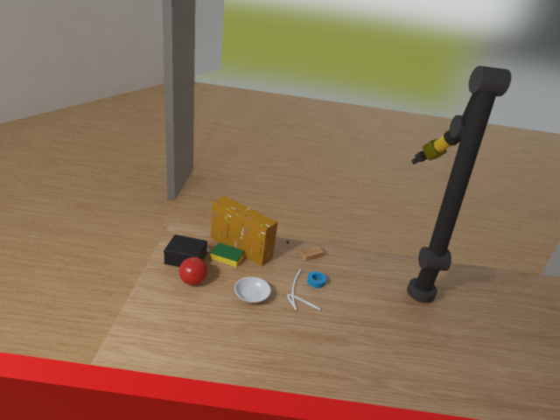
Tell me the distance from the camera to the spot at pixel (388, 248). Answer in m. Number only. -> 2.67
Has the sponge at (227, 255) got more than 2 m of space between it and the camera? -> No
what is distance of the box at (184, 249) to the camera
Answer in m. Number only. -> 1.25
